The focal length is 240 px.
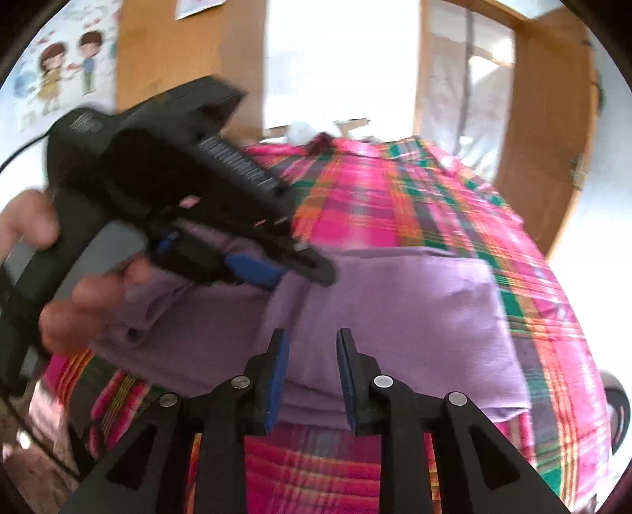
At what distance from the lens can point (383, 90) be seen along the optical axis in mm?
1147

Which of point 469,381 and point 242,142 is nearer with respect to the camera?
point 469,381

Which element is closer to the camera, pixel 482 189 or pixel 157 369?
pixel 157 369

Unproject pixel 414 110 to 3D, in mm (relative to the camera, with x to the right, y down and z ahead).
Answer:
(622, -1004, 1186)

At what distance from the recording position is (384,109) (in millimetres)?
1224

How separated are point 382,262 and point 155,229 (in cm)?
16.2

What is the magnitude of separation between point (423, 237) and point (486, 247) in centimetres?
10.5

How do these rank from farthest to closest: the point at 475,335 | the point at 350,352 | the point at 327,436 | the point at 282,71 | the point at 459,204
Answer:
1. the point at 282,71
2. the point at 459,204
3. the point at 475,335
4. the point at 327,436
5. the point at 350,352

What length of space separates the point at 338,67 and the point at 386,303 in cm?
158.0

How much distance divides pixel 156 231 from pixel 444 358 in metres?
0.188

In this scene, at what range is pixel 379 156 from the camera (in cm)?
59.6

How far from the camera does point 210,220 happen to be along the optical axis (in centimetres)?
11.2

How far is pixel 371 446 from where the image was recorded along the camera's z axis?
0.360ft

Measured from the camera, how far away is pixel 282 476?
0.096 meters

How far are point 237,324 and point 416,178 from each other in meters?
0.503

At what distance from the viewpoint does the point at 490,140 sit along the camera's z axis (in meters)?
1.348

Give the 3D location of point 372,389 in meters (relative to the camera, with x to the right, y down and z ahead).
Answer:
(0.019, 0.039, 0.073)

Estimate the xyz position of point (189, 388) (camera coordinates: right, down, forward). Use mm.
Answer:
(-79, 72, 127)

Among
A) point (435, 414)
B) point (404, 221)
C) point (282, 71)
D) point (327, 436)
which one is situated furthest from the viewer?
point (282, 71)

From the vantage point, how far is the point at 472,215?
364 millimetres

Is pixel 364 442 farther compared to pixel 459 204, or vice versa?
pixel 459 204

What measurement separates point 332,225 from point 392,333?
0.577ft

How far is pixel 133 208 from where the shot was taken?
92 mm
